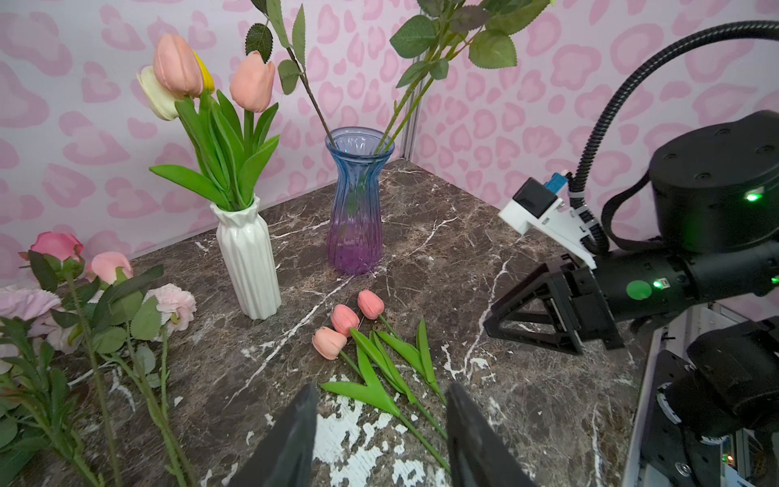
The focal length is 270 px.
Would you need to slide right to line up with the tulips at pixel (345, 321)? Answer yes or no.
No
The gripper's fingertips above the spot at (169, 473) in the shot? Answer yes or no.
Yes
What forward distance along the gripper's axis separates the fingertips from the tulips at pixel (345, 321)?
Roughly 0.24 metres
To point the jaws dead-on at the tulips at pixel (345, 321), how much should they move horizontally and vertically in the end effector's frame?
Left 0.05 metres / down 0.19 metres
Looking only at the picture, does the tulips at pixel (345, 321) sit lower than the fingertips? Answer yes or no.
No
